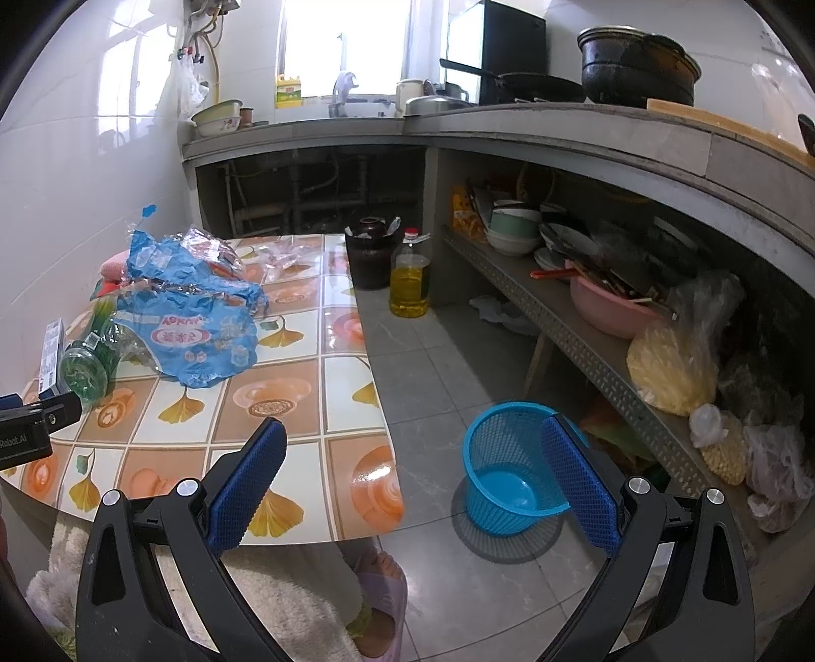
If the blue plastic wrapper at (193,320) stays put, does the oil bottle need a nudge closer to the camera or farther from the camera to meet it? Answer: closer
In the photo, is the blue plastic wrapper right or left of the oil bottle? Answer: left
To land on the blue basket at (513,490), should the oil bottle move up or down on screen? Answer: down
